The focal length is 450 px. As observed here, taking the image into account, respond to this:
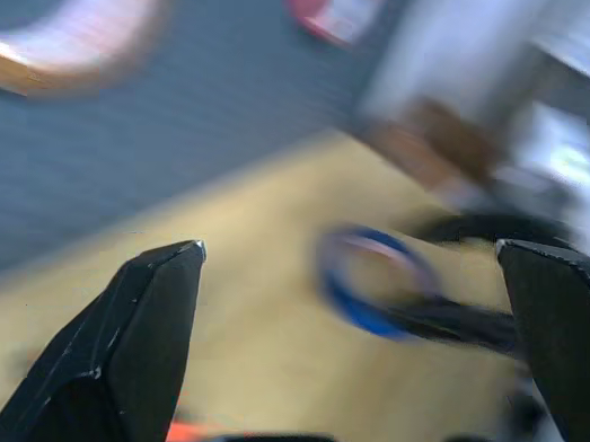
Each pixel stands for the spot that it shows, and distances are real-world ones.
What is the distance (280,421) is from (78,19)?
0.236 meters

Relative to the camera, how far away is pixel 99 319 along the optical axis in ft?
0.227

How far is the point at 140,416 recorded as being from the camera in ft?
0.234

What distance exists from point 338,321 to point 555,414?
0.258 m

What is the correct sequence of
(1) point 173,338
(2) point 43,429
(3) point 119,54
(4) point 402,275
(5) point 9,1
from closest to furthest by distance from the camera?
1. (2) point 43,429
2. (1) point 173,338
3. (5) point 9,1
4. (3) point 119,54
5. (4) point 402,275

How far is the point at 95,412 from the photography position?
6.3cm

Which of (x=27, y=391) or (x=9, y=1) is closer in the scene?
(x=27, y=391)

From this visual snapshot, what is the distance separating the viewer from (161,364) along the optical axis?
0.260 feet

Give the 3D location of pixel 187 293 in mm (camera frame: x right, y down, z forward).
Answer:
(-22, 15, 94)

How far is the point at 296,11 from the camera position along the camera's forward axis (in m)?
0.309

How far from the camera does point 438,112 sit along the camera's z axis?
776 mm

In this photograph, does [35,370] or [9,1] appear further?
[9,1]

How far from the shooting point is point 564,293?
0.257 ft

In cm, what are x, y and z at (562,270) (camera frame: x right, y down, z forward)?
(4.9, 0.9, 7.9)

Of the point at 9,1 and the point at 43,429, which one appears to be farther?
the point at 9,1

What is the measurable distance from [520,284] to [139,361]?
3.11 inches

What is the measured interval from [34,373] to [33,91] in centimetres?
17.8

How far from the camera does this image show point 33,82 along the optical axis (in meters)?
0.194

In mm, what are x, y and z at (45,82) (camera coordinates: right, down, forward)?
(-110, -61, 199)

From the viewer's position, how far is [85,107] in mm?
226

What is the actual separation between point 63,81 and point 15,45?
0.092 feet

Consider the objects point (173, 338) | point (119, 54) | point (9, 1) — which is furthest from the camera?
point (119, 54)

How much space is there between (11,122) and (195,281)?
0.515ft
